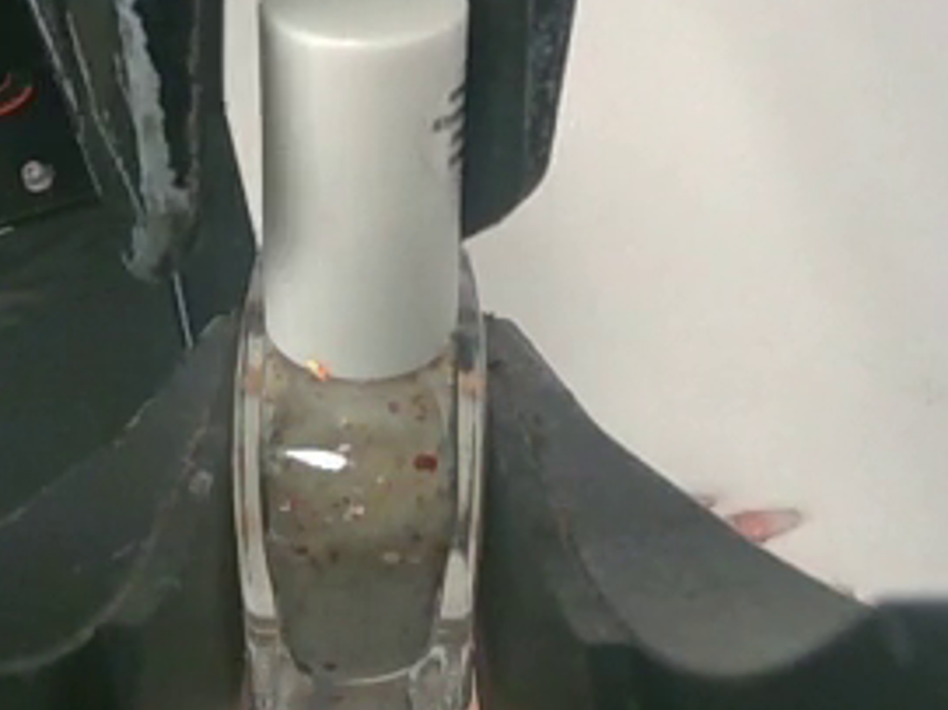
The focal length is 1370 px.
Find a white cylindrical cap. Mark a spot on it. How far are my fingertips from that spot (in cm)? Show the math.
Where the fingertips would meet: pixel (366, 350), depth ≈ 14.9 cm
White cylindrical cap: pixel (362, 33), depth ≈ 9.5 cm
Forward = object depth - fingertip depth = 9.5 - 14.9 = -5.4 cm
Right of the fingertips ≈ 0.0 cm
Down from the fingertips ≈ -2.8 cm
Total distance = √(forward² + right² + down²) = √((-5.4)² + 0.0² + (-2.8)²) = 6.1 cm
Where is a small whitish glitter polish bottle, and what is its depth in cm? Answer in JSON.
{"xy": [362, 320], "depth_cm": 10.4}
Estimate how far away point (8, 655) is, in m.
0.07
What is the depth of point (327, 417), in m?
0.11
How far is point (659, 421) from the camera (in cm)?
50.5
